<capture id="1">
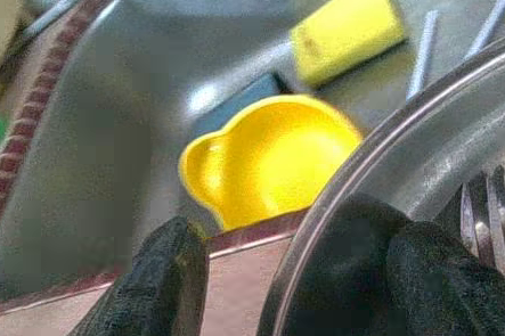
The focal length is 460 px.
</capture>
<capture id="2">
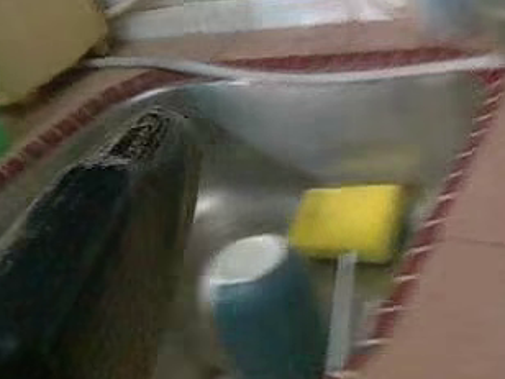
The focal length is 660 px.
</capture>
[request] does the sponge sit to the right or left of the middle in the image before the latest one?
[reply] Right
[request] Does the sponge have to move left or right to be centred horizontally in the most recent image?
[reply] Left
